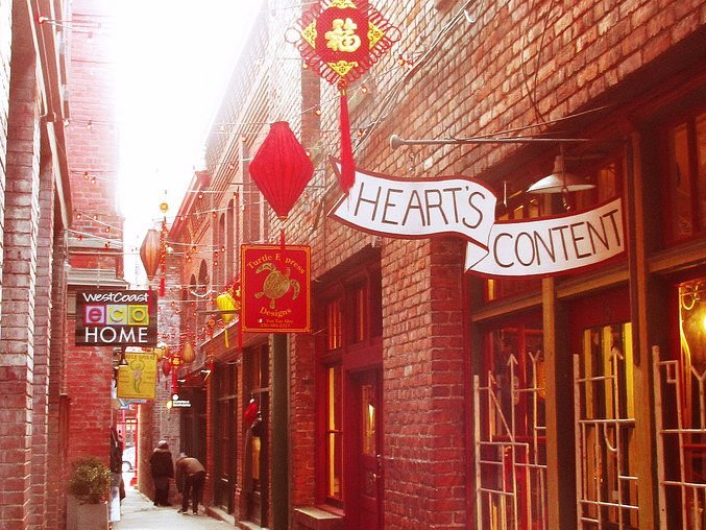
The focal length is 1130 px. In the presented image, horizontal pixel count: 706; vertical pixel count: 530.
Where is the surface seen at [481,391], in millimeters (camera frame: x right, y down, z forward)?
(843, 833, 7433)

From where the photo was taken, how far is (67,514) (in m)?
15.2

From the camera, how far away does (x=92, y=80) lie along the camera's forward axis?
1727cm

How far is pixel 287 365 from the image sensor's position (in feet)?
43.7

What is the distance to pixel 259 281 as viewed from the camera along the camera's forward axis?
11.5 m

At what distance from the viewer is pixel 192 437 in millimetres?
28398

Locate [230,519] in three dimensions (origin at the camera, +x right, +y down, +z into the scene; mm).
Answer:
(-2117, 4407, 19642)

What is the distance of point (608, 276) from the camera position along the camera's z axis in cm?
570

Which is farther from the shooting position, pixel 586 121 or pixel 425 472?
pixel 425 472

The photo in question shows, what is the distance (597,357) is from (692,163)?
127cm

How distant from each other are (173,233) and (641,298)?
27.4 meters

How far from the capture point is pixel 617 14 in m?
5.22

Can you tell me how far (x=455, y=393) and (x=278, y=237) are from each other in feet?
22.6

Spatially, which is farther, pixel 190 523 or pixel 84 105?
pixel 190 523

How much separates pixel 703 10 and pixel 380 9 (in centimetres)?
524

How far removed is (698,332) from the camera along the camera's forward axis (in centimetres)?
494

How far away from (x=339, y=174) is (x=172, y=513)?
19.6 meters

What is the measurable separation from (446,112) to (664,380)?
3027mm

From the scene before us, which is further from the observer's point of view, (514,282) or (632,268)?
(514,282)

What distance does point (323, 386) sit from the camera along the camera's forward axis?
40.9 feet

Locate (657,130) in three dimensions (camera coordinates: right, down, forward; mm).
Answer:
(1443, -635, 5353)

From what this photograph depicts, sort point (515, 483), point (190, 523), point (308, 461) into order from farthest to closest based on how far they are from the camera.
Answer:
point (190, 523), point (308, 461), point (515, 483)

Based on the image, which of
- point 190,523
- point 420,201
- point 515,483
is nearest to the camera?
point 420,201
